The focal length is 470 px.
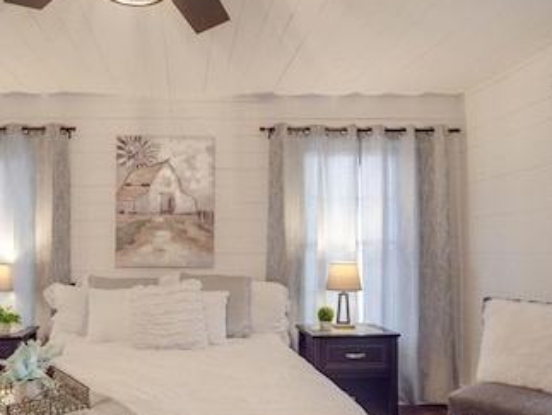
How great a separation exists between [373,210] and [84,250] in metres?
2.30

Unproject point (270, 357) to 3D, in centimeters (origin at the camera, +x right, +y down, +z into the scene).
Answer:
(-4, 80, 247)

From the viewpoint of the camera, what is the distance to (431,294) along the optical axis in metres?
3.89

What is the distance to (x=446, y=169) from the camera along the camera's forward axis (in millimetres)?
3990

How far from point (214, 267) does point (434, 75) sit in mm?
2098

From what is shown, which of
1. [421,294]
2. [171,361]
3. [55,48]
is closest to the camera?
[171,361]

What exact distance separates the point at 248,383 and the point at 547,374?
157 cm

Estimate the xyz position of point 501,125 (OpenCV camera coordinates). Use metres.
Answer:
(1.53, -0.55, 3.73)

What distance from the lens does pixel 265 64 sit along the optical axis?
3.21 meters

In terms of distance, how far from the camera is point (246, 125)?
3865mm

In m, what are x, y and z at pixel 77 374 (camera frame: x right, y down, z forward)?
(-0.92, 0.78, 2.00)

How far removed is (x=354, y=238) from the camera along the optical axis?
12.7ft

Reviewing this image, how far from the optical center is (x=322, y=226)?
12.5ft

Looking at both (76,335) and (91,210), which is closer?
(76,335)

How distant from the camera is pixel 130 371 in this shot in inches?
82.9

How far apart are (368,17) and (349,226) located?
5.39 feet

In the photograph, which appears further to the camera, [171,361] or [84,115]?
[84,115]

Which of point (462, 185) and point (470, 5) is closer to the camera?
point (470, 5)

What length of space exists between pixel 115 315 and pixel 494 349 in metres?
2.21

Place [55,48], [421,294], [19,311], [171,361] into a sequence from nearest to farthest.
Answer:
[171,361]
[55,48]
[19,311]
[421,294]

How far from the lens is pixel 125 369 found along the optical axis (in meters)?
2.13

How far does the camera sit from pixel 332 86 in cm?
373

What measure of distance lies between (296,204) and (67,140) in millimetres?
1854
